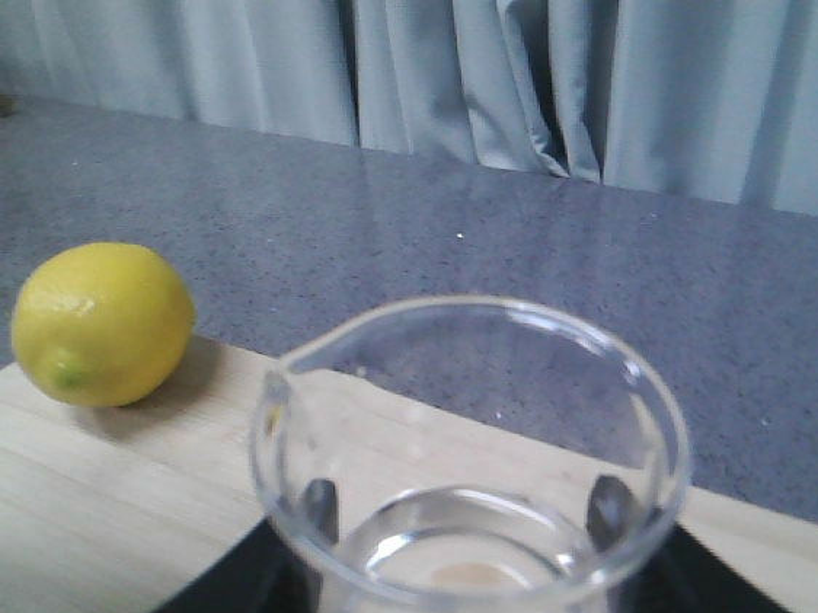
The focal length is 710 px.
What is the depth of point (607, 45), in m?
0.529
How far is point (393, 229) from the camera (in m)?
0.510
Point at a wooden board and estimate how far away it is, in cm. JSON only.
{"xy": [124, 501], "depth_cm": 26.8}
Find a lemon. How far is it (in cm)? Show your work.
Location: (102, 323)
Endpoints: (103, 242), (103, 405)
Apparent size = 405 - 242 = 163 px
True size ~ 6.8 cm
Depth = focal length * true size / apparent size = 710 * 6.8 / 163 = 29.6 cm
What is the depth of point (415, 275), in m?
0.451
